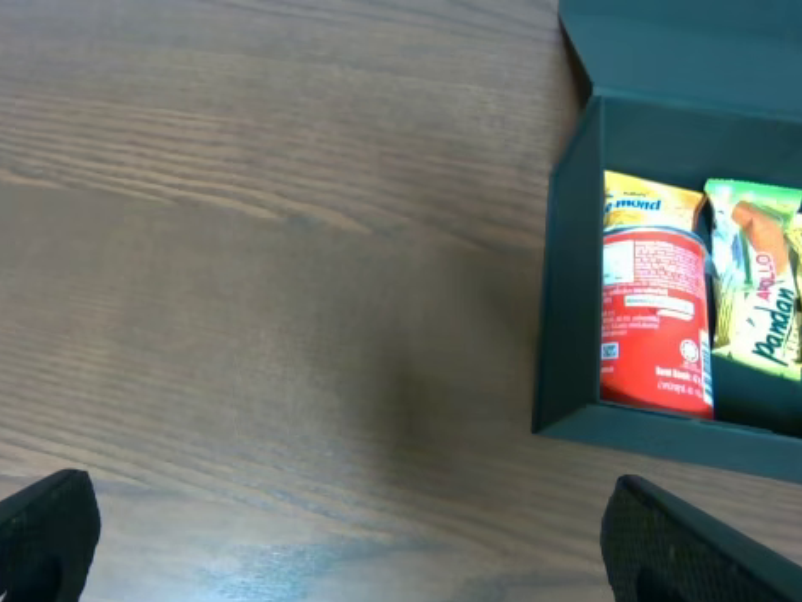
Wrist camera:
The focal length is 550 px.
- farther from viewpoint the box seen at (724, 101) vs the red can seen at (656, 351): the box
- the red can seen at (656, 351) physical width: 5 cm
